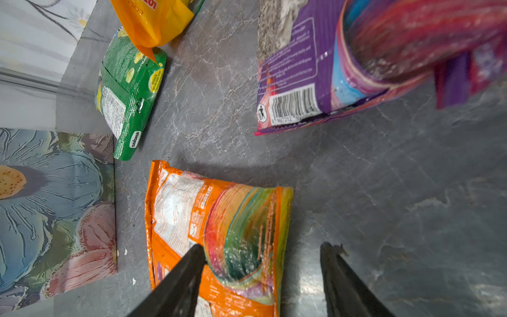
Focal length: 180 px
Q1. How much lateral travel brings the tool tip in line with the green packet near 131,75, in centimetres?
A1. 15.1 centimetres to the left

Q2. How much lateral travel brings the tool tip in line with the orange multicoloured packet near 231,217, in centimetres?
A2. 1.7 centimetres to the left

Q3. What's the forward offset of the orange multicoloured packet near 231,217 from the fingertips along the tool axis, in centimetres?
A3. 2.5 centimetres

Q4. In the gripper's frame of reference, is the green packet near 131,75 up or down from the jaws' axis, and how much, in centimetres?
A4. 6.8 centimetres up

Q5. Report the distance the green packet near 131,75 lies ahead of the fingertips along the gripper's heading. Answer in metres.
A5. 0.168 metres

